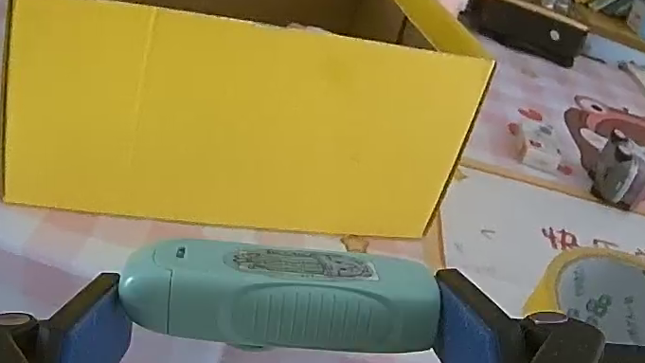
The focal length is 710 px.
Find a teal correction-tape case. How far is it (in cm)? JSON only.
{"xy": [186, 288], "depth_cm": 12.2}
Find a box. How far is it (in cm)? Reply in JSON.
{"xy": [165, 91], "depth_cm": 32.0}
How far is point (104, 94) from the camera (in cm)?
31.5
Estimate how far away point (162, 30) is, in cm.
30.4
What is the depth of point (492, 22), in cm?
75.0
